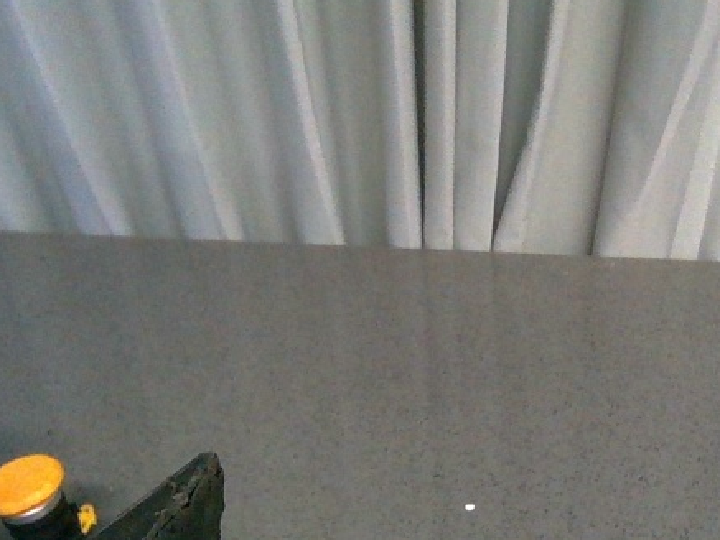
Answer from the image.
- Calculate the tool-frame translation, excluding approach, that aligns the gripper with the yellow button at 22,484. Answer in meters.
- 0.218 m to the left, 0.161 m down.
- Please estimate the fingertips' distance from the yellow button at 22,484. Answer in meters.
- 0.318 m.
